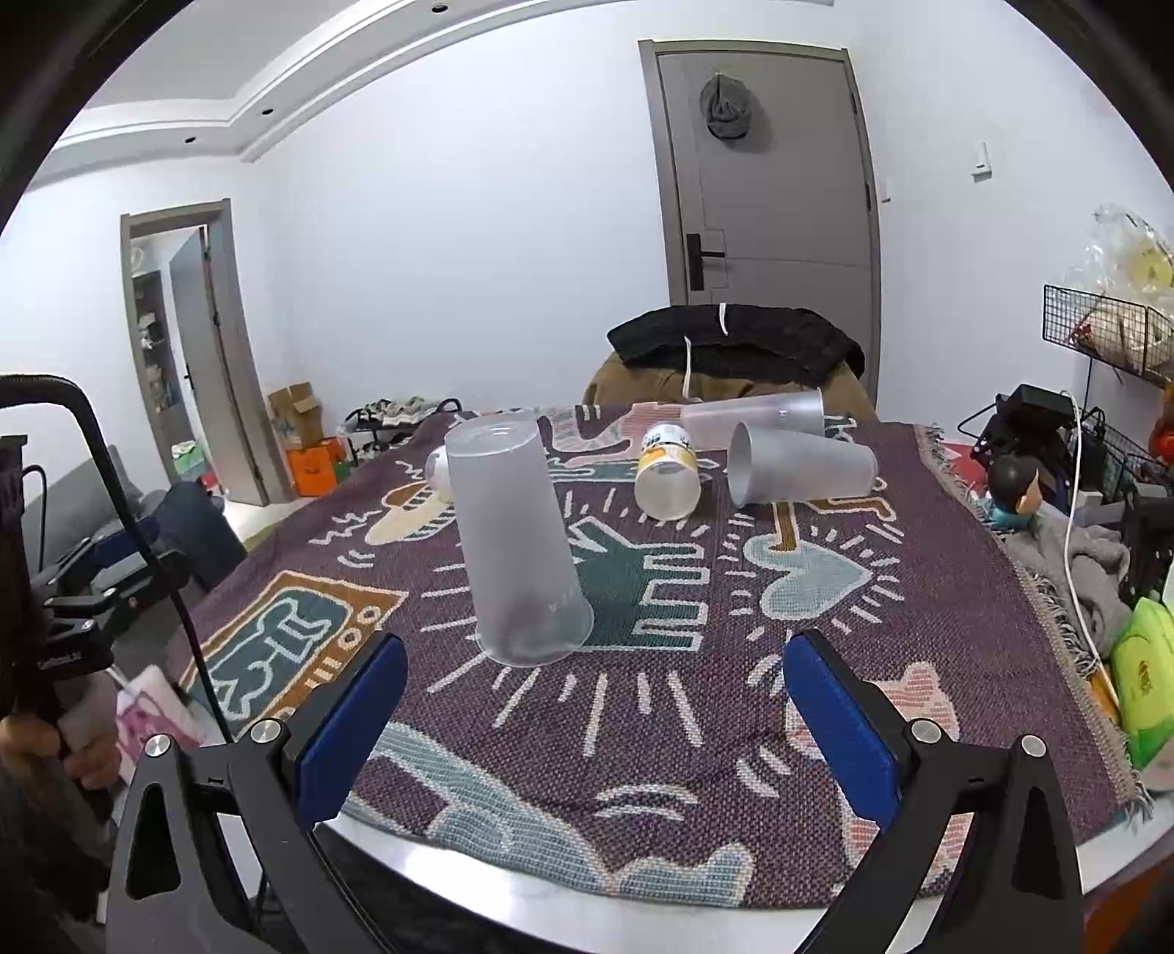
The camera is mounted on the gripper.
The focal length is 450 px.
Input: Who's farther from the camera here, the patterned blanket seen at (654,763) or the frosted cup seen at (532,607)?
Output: the frosted cup
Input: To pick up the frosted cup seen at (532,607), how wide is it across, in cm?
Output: ~6.6 centimetres
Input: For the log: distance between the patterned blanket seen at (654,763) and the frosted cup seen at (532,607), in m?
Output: ~0.120 metres
